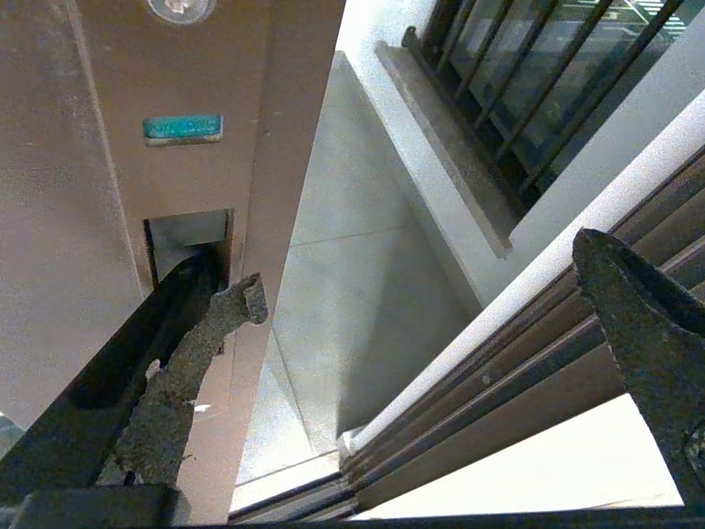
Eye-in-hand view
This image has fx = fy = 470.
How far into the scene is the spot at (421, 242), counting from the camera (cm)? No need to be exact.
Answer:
154
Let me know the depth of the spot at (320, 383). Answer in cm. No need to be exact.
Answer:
125
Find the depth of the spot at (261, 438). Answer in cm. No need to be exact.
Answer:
115
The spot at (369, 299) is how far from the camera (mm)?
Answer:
1398
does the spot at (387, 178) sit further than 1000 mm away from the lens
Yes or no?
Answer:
yes
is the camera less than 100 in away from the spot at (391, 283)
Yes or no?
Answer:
yes
